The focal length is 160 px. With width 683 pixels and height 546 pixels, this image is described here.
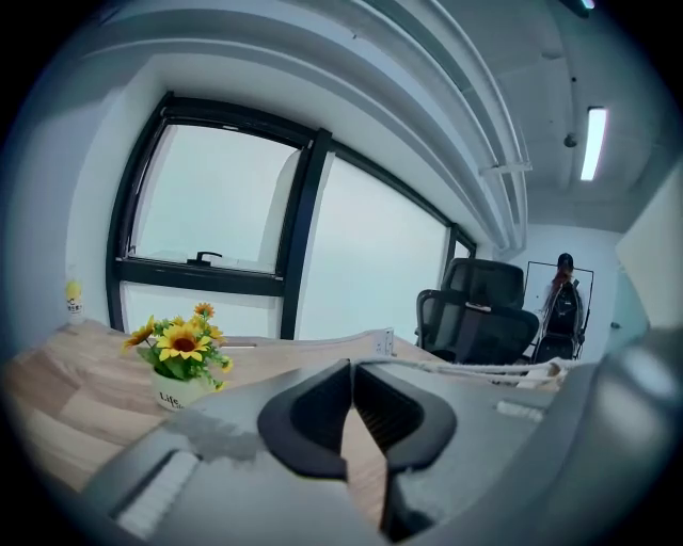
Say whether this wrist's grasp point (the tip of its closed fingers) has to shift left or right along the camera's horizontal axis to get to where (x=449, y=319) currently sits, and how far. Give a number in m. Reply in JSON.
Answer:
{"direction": "right", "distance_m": 0.427}

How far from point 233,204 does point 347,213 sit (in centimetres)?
63.8

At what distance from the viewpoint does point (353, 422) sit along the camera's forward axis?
0.257 metres

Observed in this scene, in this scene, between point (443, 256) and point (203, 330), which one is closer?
point (203, 330)

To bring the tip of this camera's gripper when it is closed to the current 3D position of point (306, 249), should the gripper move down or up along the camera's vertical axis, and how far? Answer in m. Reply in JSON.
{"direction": "up", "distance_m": 0.206}

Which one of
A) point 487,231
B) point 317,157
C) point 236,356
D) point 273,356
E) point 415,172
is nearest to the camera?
point 236,356

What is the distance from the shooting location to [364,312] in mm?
1149

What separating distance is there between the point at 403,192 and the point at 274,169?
949 millimetres

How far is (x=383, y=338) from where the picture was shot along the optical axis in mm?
444

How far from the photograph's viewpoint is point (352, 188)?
95.5cm

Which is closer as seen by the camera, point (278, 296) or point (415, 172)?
point (278, 296)

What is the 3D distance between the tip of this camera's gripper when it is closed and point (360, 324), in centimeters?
107.8

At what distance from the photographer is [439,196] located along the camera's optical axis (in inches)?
45.54

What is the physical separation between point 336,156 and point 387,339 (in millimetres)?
1033

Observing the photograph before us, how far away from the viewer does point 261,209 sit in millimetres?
716

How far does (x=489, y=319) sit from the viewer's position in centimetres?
47.1

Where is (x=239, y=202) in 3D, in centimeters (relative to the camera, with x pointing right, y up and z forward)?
(-51.1, 36.2, 65.4)

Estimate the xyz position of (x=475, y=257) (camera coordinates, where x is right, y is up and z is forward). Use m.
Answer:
(1.941, 0.291, 2.021)

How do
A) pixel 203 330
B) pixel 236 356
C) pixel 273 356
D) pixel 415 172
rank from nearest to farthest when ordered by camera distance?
1. pixel 203 330
2. pixel 236 356
3. pixel 273 356
4. pixel 415 172

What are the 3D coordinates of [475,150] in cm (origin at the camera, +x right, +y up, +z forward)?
(86.2, 84.0, 72.7)

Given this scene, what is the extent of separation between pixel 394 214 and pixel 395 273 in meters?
0.463

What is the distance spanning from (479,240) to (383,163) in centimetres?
185.3

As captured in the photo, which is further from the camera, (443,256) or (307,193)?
(443,256)

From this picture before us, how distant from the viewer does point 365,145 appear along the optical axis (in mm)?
793

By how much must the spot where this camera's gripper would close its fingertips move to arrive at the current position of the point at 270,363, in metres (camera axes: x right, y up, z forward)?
(-0.220, -0.191, 0.289)

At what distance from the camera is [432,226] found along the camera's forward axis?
1.471 metres

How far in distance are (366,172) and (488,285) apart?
98.2 centimetres
